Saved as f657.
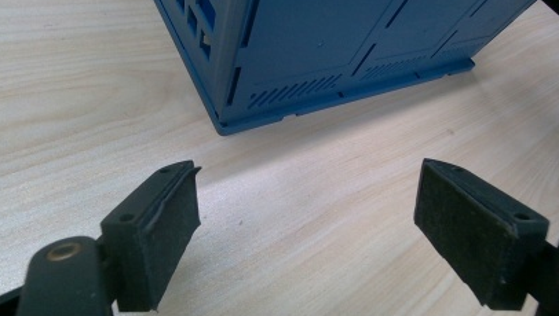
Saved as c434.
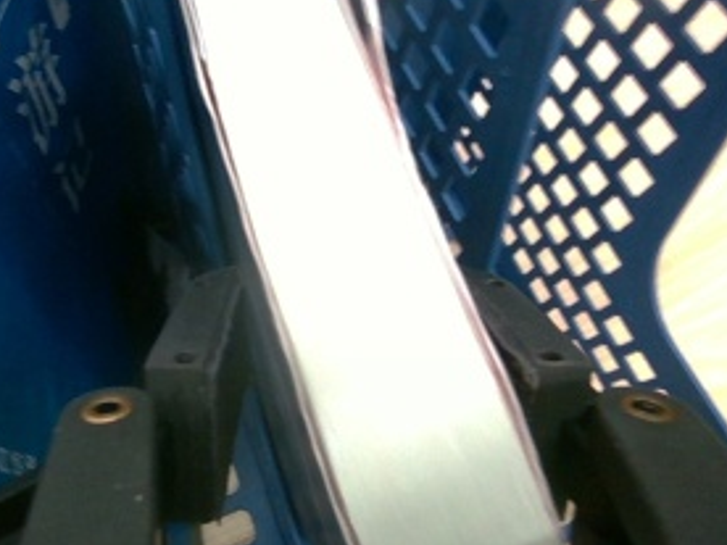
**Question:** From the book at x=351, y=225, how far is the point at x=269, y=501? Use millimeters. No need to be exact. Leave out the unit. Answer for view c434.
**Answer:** 212

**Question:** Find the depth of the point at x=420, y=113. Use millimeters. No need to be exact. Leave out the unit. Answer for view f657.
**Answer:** 222

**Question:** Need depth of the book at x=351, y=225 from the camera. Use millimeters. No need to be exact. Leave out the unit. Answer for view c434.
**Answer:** 90

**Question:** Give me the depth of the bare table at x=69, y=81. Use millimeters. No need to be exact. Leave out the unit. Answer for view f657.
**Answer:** 144

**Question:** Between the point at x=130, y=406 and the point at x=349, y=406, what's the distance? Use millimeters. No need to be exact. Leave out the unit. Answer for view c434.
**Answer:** 28

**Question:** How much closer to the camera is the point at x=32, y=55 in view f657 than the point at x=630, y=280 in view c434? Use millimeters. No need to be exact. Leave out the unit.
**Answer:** 108

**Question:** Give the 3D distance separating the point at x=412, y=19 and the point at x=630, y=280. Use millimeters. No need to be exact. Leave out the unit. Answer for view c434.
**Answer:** 144

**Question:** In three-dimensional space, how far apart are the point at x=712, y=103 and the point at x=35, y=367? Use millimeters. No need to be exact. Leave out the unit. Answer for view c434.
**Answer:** 213

